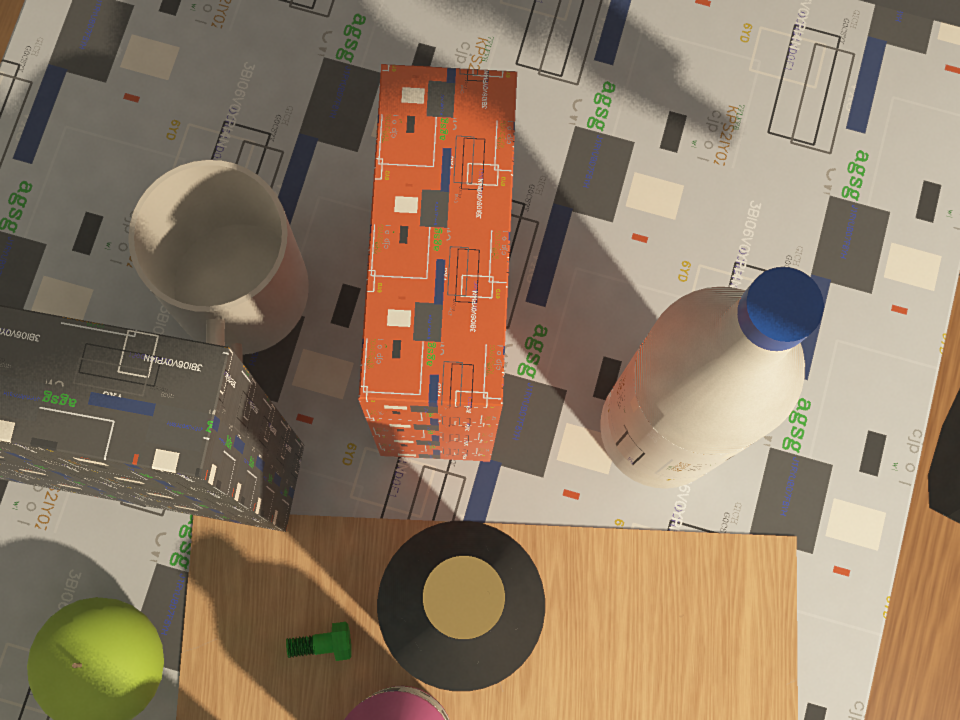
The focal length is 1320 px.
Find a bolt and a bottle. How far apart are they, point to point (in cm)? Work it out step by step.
Bolt: pixel (323, 643), depth ≈ 75.6 cm
Bottle: pixel (711, 378), depth ≈ 57.9 cm
Offset in the image plane ≈ 24.6 cm
Depth offset = 75.6 - 57.9 = 17.7 cm
Distance = sqrt(offset in the image plane^2 + depth offset^2) = sqrt(24.6^2 + 17.7^2) = 30.3 cm
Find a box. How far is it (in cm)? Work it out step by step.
Location: (438, 261)
Opposite edges: (368, 259), (508, 266)
Span in the image = sqrt((508 - 368)^2 + (266 - 259)^2) = 140 px
Real span ≈ 6.6 cm
Depth = focal length * real span / span in the image = 1320 * 6.6 / 140 = 62.2 cm
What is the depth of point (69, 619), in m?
0.715
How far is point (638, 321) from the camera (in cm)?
81.7
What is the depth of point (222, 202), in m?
0.778
